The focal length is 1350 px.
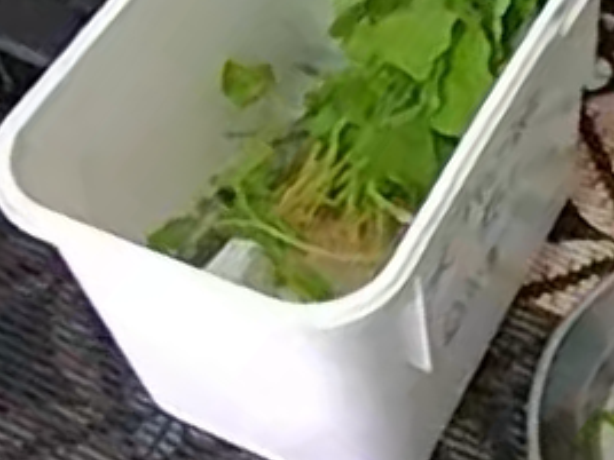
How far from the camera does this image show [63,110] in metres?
0.612

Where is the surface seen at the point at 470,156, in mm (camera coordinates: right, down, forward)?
(67, -30, 551)

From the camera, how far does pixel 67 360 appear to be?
2.454 ft

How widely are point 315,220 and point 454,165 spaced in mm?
140

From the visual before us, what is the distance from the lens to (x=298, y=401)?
605 millimetres

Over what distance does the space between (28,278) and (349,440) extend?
0.763 feet

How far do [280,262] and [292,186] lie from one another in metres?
0.057

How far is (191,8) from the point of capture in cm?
66.3

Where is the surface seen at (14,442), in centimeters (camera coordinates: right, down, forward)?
(-15.1, 11.1, 72.8)

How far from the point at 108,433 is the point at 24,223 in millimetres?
199

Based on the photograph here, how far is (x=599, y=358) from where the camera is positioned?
70.4cm

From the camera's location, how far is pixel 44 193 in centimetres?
60.5

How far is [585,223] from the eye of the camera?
75.6 centimetres

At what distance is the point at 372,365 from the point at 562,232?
214 millimetres

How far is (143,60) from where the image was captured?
0.658m

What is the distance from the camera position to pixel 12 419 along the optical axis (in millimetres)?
735

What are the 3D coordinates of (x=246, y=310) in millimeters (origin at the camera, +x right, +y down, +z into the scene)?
(-23, 31, 531)

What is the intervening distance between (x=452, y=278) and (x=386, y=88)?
0.124 m
